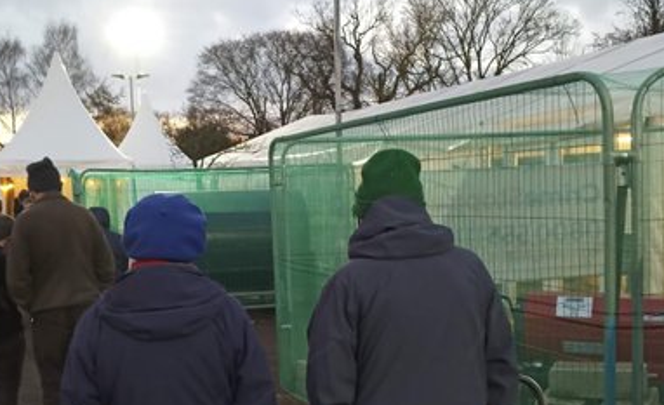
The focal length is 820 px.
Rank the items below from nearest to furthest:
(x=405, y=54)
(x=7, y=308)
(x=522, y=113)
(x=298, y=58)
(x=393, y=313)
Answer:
(x=393, y=313) → (x=522, y=113) → (x=7, y=308) → (x=405, y=54) → (x=298, y=58)

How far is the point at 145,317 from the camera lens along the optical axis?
2.34m

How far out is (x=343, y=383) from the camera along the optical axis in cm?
241

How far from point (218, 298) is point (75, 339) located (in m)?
0.44

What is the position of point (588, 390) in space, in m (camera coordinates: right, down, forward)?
(1.10, 0.81, 3.66)

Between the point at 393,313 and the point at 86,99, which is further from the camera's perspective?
the point at 86,99

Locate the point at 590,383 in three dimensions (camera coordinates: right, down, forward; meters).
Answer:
(1.10, 0.78, 3.65)

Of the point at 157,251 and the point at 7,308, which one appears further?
the point at 7,308

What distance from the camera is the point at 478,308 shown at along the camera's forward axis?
250 cm

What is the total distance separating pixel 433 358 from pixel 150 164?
25741 mm

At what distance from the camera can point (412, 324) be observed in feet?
7.87

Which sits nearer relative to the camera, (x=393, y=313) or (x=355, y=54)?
(x=393, y=313)

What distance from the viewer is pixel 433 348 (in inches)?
94.8

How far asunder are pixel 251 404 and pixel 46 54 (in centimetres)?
5859

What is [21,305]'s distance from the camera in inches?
199

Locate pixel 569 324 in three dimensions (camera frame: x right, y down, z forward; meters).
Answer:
(1.02, 0.52, 3.65)

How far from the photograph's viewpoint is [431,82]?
54150 mm

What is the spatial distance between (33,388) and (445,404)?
6240 mm

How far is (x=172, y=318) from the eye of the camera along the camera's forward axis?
7.73 feet

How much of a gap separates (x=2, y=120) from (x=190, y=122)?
16235 millimetres

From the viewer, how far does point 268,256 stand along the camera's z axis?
1137cm

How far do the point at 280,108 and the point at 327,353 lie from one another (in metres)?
64.5

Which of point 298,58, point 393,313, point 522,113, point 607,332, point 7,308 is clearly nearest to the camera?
point 393,313
